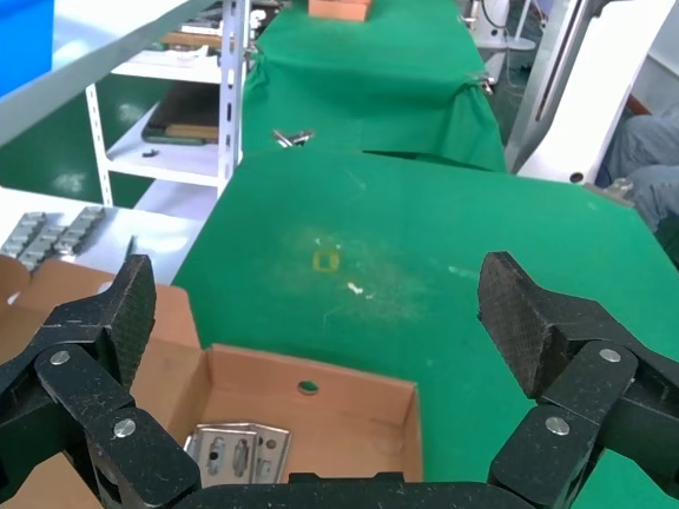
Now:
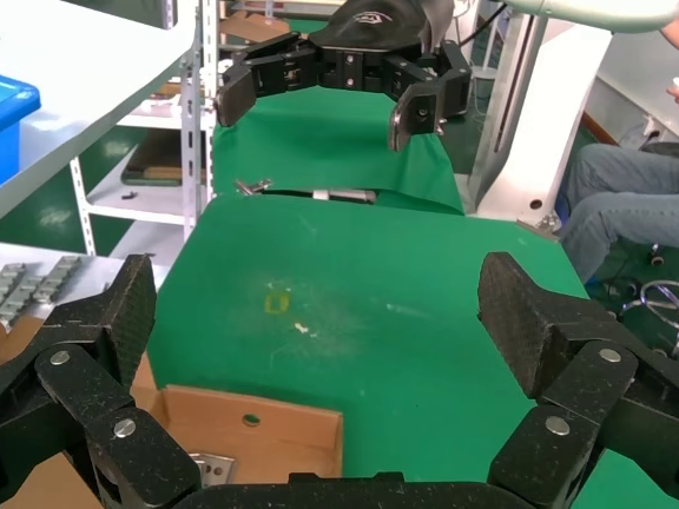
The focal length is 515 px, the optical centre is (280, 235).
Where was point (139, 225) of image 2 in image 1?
[160, 185]
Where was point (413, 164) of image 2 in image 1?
[456, 126]
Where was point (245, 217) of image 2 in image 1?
[287, 169]
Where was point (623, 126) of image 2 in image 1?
[664, 102]
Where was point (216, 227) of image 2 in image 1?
[255, 178]
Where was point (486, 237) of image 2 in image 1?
[550, 200]
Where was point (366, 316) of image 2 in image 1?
[427, 278]
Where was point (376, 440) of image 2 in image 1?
[449, 415]
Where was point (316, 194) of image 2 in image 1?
hidden
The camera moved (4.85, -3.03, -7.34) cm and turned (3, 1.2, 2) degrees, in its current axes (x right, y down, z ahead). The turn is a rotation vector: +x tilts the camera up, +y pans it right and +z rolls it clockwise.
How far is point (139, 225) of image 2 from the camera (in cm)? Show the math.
In image 1: (160, 185)
Lens distortion: small
With the camera's turn undone = (160, 185) rotated by (-3, -1.2, -2) degrees = (148, 216)
Disparity in x = 148 - 139 = 9 px, too small to triangulate
Depth by eye: about 197.7 cm
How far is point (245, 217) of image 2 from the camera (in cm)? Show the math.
In image 1: (287, 169)
Lens distortion: small
With the camera's turn undone = (287, 169) rotated by (-3, -1.2, -2) degrees = (274, 196)
Disparity in x = 274 - 245 = 29 px
Pixels from centre = 274 - 280 = -6 px
Depth = (focal length * move right - pixels from centre * move ahead) / disparity = (515 * 4.85 - (-6) * (-7.34)) / 29 = (2497.75 - 44.04) / 29 = 2453.71 / 29 = 84.6 cm
